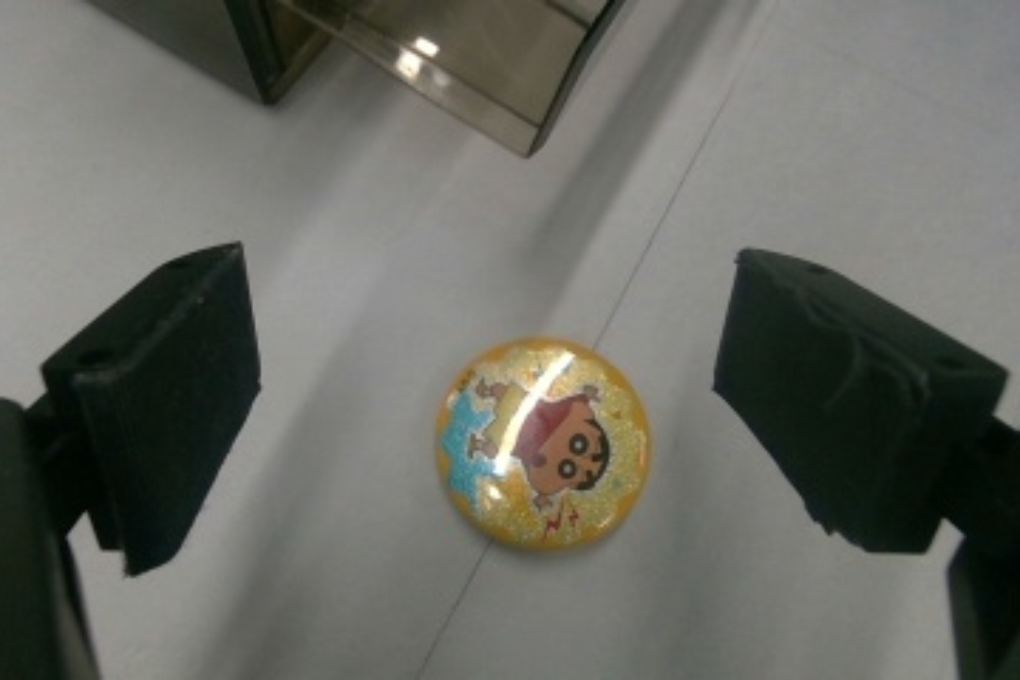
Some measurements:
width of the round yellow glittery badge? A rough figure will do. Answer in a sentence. The physical width of the round yellow glittery badge comes out to 4cm.
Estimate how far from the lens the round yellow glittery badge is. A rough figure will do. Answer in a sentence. The distance between the camera and the round yellow glittery badge comes out to 13cm.
